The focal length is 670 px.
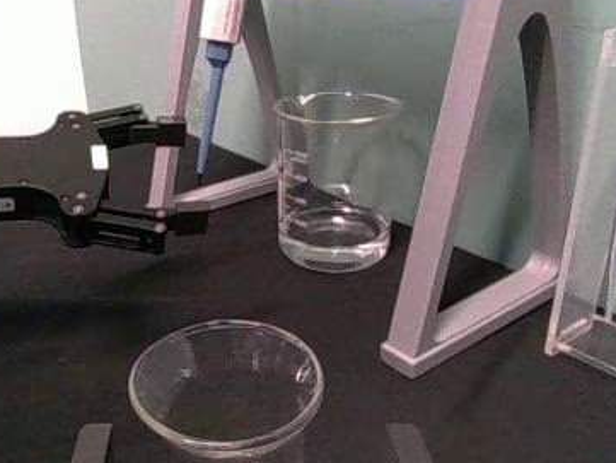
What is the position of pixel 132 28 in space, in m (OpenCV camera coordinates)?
(-0.240, -0.278, 0.893)

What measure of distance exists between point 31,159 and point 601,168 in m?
0.30

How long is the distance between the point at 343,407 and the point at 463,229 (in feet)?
0.74

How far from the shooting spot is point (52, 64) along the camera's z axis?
1.03 meters

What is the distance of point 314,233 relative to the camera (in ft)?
1.66

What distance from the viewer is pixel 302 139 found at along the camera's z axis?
47.0 centimetres

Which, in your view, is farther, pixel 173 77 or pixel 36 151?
pixel 173 77

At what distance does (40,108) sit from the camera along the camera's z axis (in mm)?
1049

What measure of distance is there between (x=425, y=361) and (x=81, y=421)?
195 millimetres

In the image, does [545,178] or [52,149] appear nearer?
[52,149]

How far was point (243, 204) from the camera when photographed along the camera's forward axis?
0.63 metres

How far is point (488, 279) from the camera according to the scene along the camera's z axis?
0.51m

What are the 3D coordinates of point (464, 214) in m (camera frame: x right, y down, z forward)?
(0.120, -0.013, 0.542)

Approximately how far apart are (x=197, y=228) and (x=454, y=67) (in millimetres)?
158

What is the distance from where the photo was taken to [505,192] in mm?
509

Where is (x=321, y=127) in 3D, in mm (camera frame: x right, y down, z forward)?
(8, -70, 460)

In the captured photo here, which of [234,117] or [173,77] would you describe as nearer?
[173,77]

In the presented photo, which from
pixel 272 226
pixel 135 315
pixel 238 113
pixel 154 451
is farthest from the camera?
pixel 238 113

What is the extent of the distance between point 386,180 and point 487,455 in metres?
0.22

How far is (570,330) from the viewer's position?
42.2 centimetres

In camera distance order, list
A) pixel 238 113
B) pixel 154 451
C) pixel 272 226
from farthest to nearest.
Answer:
pixel 238 113 > pixel 272 226 > pixel 154 451

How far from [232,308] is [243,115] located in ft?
1.09

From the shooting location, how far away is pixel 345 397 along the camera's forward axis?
1.238ft
